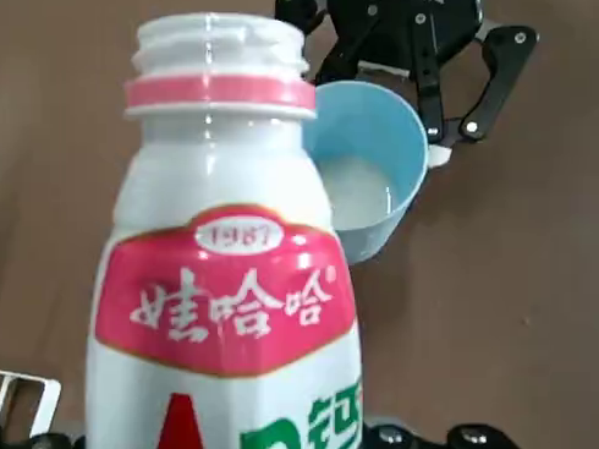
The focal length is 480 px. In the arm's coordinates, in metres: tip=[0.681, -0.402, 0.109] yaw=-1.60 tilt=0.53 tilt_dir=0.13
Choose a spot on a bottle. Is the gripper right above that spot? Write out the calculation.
Bottle: pixel (224, 337)
Spot straight below the gripper: (253, 386)
Error right in the picture ≈ 0.008 m (measured in the arm's xy plane; from this camera angle, the point appears left of the landing spot)
Error up in the picture ≈ 0.001 m
Picture right, in the arm's axes = (cos(yaw), sin(yaw)) = (cos(-1.60), sin(-1.60)) = (-0.029, -1.000)
Picture up, in the arm's axes = (-sin(yaw), cos(yaw)) = (1.000, -0.029)
Move = error right · picture right + error up · picture up = 0.008 · (-0.029, -1.000) + 0.001 · (1.000, -0.029) = (0.001, -0.008) m
Goal = tip + move = (0.681, -0.402) + (0.001, -0.008) = (0.682, -0.410) m
Distance to move = √(0.001² + (-0.008)²) = 0.008 m
Lined up (within 0.02 m)? 0.008 < 0.02, so yes
